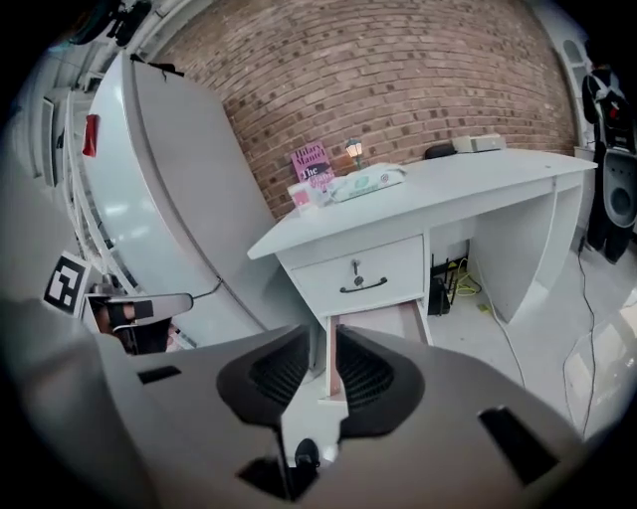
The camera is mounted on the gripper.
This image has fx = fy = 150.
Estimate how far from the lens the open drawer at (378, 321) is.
The depth is 19.3 inches.
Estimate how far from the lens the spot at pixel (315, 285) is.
The depth is 14.6 inches.
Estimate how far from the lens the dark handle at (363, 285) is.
The depth is 13.9 inches.
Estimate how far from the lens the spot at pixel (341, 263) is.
The depth is 12.8 inches.
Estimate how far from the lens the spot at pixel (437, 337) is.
The depth is 22.9 inches.
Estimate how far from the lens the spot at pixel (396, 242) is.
The depth is 11.2 inches.
